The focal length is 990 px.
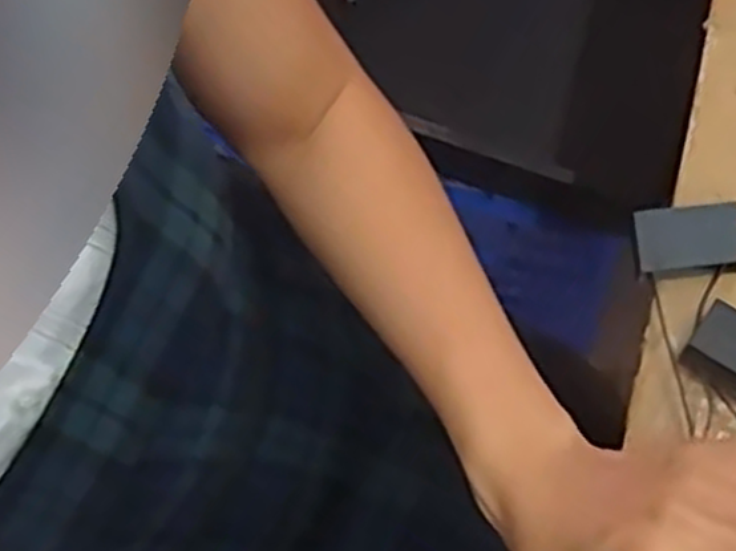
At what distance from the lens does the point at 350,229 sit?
0.45m

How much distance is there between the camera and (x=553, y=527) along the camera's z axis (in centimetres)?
37.3

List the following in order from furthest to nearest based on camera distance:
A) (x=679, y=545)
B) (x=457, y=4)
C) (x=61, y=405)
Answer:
(x=457, y=4) → (x=679, y=545) → (x=61, y=405)

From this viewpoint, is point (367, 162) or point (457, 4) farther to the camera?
point (457, 4)

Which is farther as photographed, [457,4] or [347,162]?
[457,4]

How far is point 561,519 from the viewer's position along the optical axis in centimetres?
37.1

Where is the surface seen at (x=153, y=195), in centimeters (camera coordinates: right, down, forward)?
(-6.6, -2.4, 31.6)

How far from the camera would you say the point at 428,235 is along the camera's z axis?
44.8 cm

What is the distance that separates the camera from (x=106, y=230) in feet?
1.00

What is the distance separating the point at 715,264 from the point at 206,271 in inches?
8.74

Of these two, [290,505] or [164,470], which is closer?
[164,470]

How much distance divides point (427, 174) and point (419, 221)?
3.0cm

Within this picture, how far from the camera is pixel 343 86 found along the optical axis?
458mm

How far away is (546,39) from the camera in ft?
3.01

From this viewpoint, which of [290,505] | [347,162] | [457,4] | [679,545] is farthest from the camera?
[457,4]

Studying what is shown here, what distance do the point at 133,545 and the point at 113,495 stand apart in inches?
4.13

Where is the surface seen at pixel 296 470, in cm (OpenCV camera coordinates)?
(-3.7, 10.3, 52.3)

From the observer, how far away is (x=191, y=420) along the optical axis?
0.42m

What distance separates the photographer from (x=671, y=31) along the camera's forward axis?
0.86m

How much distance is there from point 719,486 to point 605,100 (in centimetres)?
59.9

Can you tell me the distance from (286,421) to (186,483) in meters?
0.08

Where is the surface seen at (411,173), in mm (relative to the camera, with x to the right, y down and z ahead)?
(20, -47, 463)

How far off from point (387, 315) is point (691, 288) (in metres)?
0.14
